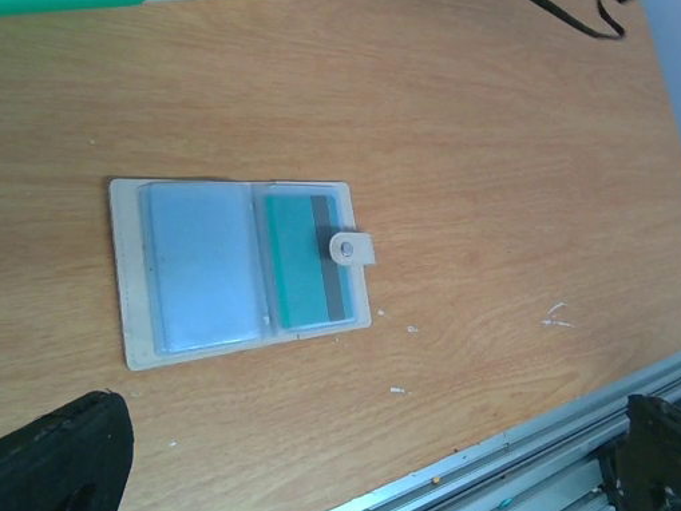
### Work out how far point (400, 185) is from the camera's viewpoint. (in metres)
0.41

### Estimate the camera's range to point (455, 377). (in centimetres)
40

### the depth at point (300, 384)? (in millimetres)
333

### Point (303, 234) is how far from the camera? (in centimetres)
34

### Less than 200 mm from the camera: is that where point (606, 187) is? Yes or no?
no

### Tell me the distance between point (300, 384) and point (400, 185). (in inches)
7

